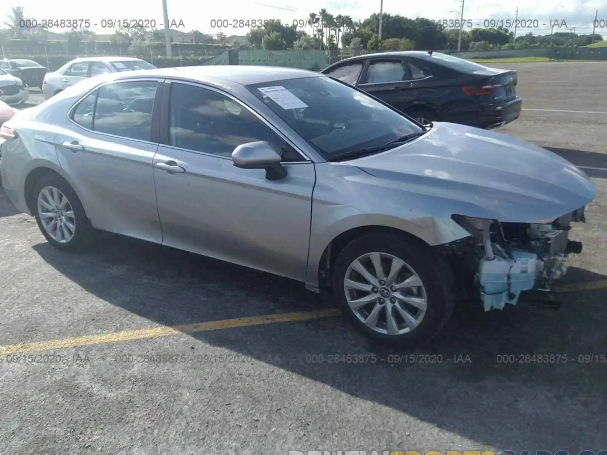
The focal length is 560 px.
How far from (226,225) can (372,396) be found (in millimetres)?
1603

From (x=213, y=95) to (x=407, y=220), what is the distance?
1837 millimetres

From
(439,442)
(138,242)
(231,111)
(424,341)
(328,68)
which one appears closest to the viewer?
(439,442)

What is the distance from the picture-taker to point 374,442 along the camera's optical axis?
2.77 metres

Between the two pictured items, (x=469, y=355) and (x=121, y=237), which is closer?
(x=469, y=355)

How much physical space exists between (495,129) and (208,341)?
9.91 meters

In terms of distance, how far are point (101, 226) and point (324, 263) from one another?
2240 millimetres

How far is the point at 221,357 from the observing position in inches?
139

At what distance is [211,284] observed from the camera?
4.52 m

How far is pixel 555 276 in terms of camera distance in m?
3.52

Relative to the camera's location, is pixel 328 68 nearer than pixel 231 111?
No

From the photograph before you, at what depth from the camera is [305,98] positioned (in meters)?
4.25

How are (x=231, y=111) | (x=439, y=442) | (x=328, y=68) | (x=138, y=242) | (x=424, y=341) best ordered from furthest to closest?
(x=328, y=68) > (x=138, y=242) > (x=231, y=111) > (x=424, y=341) > (x=439, y=442)

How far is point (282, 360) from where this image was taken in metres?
3.48

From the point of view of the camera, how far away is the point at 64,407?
10.2 ft

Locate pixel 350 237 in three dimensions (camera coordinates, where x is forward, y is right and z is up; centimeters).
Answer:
(355, 30, -6)

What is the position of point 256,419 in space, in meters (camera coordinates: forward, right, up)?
(2.95, -0.25, -1.02)

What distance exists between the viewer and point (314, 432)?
285 cm

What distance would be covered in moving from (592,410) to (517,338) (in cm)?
73

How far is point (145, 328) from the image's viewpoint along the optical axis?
12.8 feet

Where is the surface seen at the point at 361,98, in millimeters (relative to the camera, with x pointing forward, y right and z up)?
(4742, 497, 1109)

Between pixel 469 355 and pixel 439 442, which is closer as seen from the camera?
pixel 439 442

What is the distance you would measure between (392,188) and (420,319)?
81 centimetres
